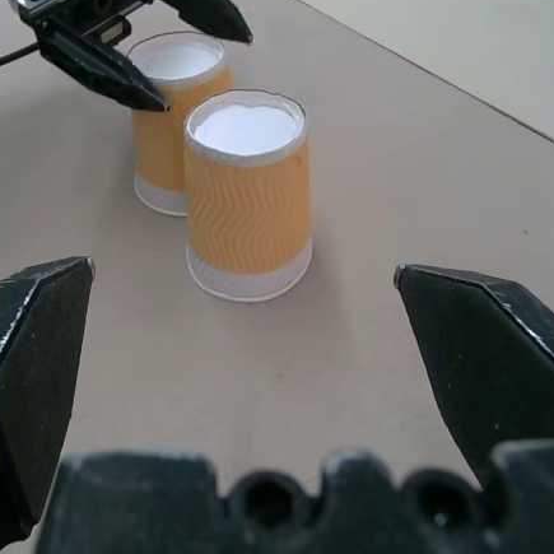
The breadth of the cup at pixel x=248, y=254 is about 0.06 metres.
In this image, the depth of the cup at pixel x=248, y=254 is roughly 0.25 metres.
